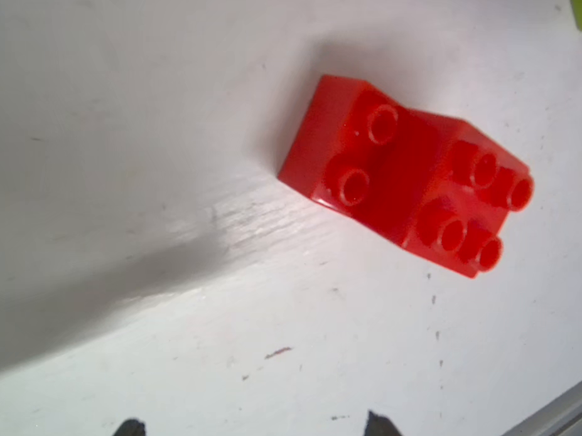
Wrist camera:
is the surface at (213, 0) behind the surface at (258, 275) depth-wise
no
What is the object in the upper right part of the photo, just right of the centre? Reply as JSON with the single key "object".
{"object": "studded toy building brick"}
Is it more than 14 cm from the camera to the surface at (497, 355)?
yes
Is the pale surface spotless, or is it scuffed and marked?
scuffed and marked
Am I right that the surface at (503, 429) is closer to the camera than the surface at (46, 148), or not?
no
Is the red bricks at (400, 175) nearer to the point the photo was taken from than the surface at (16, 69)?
no
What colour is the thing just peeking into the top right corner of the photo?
yellowish green
